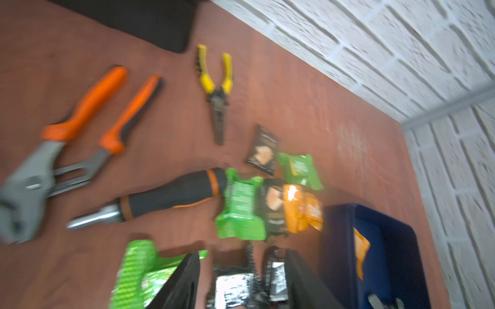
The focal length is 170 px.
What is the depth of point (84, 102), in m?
0.182
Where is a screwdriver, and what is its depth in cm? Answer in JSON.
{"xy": [191, 189], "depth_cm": 19.2}
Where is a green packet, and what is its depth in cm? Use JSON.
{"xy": [238, 222], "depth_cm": 21.9}
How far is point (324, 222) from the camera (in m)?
0.309
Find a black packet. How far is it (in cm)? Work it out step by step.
Pixel: (262, 158)
Endpoints: (259, 169), (271, 132)
Span in pixels = sqrt((271 - 259)^2 + (169 - 132)^2) = 39 px
True span: about 6.7 cm
Distance = focal length * true span / span in pixels = 170 * 6.7 / 39 = 29.2 cm
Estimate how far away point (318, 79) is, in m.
0.452
